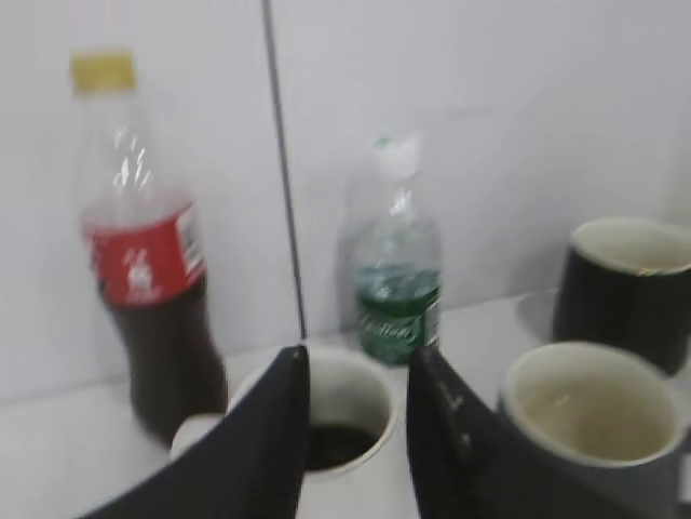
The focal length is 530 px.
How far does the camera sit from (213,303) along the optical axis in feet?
1.350

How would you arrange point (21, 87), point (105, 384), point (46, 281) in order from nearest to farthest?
point (21, 87)
point (46, 281)
point (105, 384)

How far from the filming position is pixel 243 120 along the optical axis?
362mm

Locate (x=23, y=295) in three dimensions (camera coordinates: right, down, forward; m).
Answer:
(-0.223, 0.038, 0.371)

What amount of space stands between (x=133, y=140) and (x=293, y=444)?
23.5 cm

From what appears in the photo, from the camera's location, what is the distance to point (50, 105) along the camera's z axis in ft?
1.076

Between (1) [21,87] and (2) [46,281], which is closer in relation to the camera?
(1) [21,87]

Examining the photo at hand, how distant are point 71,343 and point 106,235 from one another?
0.158m

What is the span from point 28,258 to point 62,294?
0.033 m

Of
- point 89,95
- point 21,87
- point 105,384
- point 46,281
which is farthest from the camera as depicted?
point 105,384

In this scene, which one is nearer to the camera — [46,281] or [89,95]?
[89,95]

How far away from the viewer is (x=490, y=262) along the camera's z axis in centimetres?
45.9

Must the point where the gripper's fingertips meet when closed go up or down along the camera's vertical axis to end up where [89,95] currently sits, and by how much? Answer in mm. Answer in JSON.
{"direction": "up", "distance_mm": 107}

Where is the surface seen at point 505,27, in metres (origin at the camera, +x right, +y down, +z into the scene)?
(0.113, -0.150, 0.379)

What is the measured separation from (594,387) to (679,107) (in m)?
0.284

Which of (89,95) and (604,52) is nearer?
(89,95)

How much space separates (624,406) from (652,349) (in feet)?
0.349

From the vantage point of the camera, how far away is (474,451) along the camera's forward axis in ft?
0.250

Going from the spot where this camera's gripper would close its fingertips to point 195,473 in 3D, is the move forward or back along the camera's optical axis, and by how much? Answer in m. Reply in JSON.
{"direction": "back", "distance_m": 0.049}

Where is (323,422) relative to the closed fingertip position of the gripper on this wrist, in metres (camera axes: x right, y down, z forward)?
(-0.015, 0.066, 0.177)

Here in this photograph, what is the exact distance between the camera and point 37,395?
403 mm

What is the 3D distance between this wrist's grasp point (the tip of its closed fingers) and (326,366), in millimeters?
170

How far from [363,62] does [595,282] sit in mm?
215

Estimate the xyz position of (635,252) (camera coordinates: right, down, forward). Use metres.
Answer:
(0.215, 0.009, 0.398)

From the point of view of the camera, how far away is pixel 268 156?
0.376m

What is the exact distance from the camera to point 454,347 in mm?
419

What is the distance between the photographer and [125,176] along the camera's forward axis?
285mm
